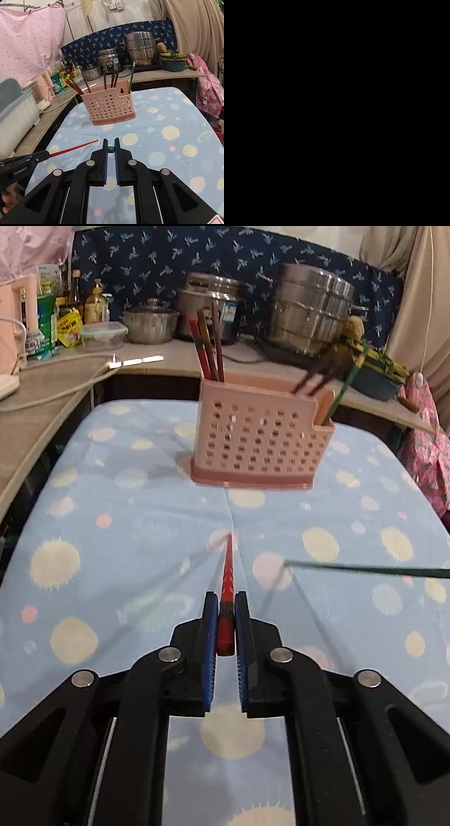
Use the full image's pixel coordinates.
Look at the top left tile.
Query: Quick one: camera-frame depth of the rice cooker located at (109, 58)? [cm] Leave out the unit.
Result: 93.2
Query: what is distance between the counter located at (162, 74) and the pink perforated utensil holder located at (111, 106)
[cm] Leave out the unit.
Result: 59.2
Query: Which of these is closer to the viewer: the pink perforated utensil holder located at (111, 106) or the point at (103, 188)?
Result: point at (103, 188)
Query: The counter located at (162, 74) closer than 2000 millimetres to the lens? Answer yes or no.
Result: Yes.
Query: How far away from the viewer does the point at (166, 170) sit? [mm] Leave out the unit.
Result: 63
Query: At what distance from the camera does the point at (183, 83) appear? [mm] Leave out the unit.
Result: 774
